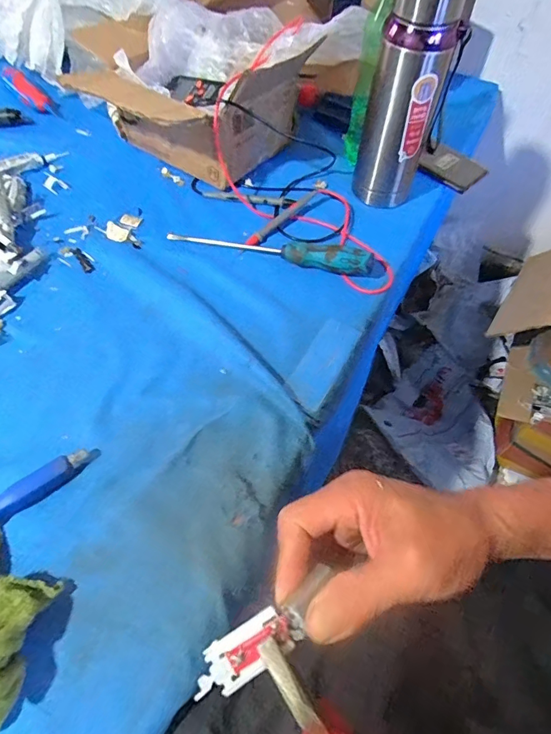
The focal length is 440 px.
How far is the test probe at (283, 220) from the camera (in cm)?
56.8
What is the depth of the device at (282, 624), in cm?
23.0
